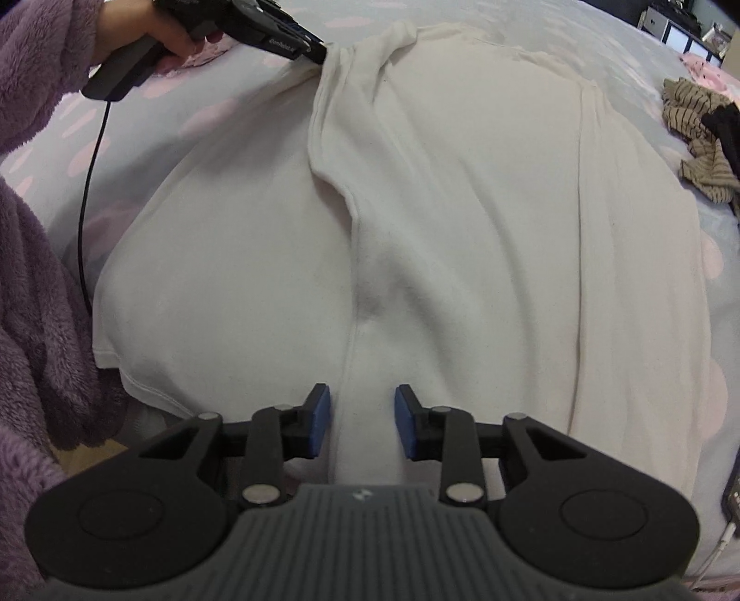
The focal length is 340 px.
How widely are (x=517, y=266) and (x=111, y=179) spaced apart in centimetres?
34.9

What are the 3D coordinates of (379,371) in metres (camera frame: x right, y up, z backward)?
(0.007, -0.028, -0.160)

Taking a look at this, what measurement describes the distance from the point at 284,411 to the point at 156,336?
12.4 centimetres

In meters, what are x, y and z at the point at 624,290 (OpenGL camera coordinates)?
(0.164, 0.014, -0.173)

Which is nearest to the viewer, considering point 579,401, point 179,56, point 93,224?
point 579,401

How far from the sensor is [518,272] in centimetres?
17.9

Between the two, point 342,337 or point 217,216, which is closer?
point 342,337

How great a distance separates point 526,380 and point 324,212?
14.6cm

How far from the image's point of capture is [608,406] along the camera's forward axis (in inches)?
5.68

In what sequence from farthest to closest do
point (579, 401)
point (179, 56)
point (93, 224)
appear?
point (93, 224) > point (179, 56) > point (579, 401)

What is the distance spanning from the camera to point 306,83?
0.900ft

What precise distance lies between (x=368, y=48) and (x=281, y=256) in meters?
0.283

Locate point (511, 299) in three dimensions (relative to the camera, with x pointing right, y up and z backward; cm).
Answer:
(7.8, 0.7, -17.2)

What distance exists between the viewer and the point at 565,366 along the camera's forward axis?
0.510 feet

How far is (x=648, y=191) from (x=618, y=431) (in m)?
0.222

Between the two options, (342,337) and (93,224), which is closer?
(342,337)

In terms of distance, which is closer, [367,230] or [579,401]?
[579,401]

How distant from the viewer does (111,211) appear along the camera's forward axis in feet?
0.740

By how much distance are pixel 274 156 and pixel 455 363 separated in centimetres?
18.7

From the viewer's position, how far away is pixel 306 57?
10.25 inches

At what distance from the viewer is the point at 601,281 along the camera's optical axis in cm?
17.5

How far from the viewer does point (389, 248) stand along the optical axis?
0.182 meters

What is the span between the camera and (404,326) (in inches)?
6.67
